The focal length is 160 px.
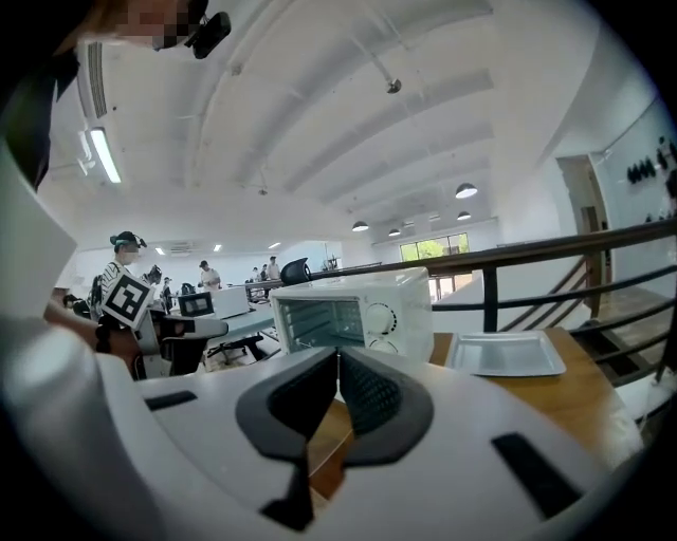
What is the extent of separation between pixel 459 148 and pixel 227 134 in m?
4.797

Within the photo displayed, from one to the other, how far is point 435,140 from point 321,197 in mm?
3363

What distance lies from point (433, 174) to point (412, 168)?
0.691 m

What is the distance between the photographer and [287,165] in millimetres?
3208

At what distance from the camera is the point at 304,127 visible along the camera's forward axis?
2.346m

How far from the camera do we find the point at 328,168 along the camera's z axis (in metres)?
3.528

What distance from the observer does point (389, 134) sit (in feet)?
8.535

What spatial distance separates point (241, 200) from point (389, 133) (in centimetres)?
391.5

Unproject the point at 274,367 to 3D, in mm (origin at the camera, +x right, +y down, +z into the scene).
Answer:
(-33, 52, 71)

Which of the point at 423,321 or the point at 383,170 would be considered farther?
the point at 383,170

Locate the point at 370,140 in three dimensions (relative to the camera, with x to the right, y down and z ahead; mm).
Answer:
(673, -2617, 2758)

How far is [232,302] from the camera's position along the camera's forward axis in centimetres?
124.3

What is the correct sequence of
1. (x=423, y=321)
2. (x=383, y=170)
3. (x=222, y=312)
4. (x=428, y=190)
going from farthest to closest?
(x=428, y=190) → (x=383, y=170) → (x=222, y=312) → (x=423, y=321)

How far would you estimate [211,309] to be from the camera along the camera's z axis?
1.357 meters

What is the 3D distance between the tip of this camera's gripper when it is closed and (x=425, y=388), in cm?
7.0

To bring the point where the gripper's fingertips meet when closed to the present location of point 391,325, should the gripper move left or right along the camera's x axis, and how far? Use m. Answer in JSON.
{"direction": "right", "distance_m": 0.089}

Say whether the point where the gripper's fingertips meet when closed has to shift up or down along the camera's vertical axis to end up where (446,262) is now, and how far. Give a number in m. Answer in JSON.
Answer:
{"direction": "up", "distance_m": 0.068}

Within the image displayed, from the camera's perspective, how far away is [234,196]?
141.66 inches

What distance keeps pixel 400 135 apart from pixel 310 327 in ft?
12.480

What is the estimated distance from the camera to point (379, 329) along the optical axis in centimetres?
23.3

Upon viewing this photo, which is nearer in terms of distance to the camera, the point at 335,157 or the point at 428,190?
the point at 335,157

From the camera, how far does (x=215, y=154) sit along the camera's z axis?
2.325 metres

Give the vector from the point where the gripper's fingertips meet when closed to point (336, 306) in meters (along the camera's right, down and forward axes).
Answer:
(0.002, 0.115, 0.534)

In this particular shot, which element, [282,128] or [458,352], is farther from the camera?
[282,128]

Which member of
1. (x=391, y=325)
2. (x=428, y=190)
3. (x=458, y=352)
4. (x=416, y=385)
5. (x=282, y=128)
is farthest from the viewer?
(x=428, y=190)

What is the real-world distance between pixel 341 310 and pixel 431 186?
4.961 m

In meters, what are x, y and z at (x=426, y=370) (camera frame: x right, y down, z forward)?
(0.043, 0.050, 0.063)
